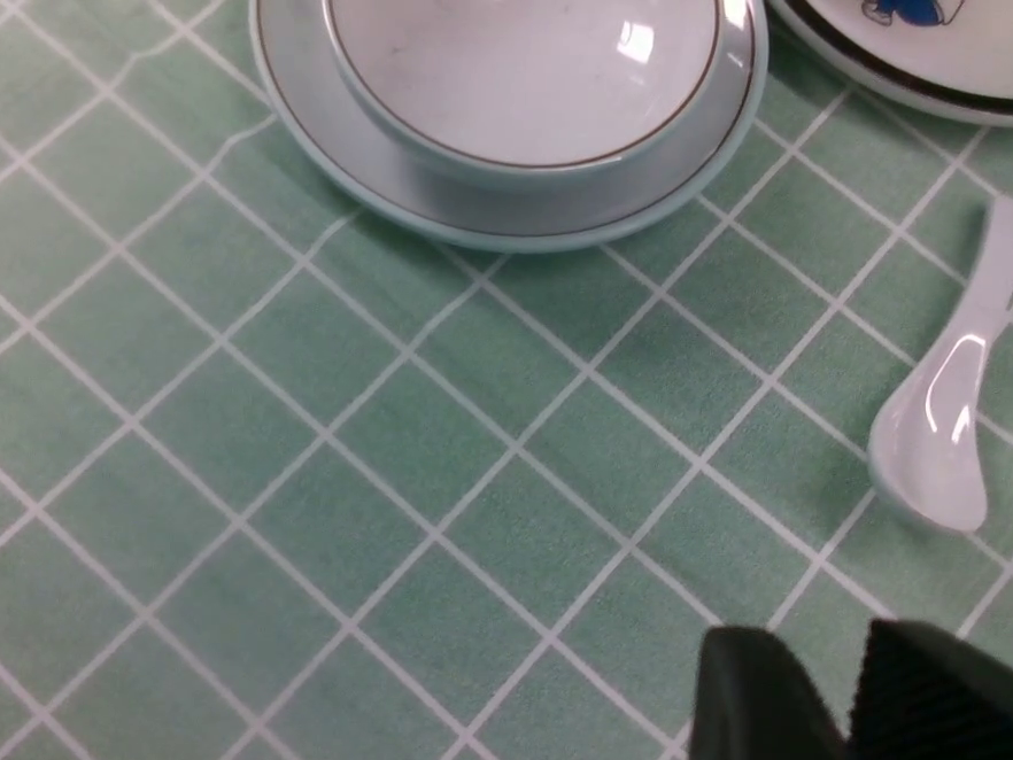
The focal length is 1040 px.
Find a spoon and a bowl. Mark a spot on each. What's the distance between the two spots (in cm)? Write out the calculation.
Spoon: at (920, 449), depth: about 34.0 cm
Bowl: at (527, 90), depth: about 36.0 cm
Difference across the image: about 17.7 cm
Depth difference = 36.0 - 34.0 = 2.0 cm
Distance = sqrt(difference across the image^2 + depth difference^2) = sqrt(17.7^2 + 2.0^2) = 17.8 cm
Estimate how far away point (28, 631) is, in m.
0.311
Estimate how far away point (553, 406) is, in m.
0.346
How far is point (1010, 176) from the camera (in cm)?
38.9
